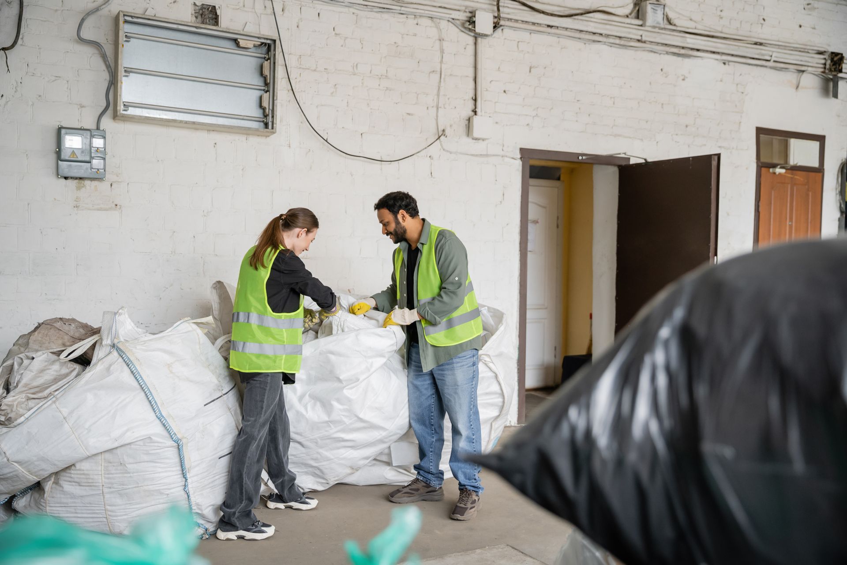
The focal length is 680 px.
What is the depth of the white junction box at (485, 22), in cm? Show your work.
Edges: (484, 10), (484, 36)
Actual size ≈ 18.2 cm
Apparent size = 36 − 10 = 26 px
Distance = focal length × actual size / apparent size = 680 × 18.2 / 26 = 476.0 cm
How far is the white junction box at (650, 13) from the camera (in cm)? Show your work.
Edges: (650, 0), (650, 26)
Actual size ≈ 20.4 cm
Apparent size = 26 − 0 = 26 px
Distance = focal length × actual size / apparent size = 680 × 20.4 / 26 = 533.5 cm
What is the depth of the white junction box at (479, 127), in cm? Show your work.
Edges: (468, 127), (493, 127)
Actual size ≈ 17.5 cm
Apparent size = 493 − 468 = 25 px
Distance = focal length × actual size / apparent size = 680 × 17.5 / 25 = 476.0 cm
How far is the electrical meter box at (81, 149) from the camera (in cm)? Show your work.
Edges: (81, 128), (81, 178)
Actual size ≈ 27.8 cm
Apparent size = 178 − 128 = 50 px
Distance = focal length × actual size / apparent size = 680 × 27.8 / 50 = 378.1 cm
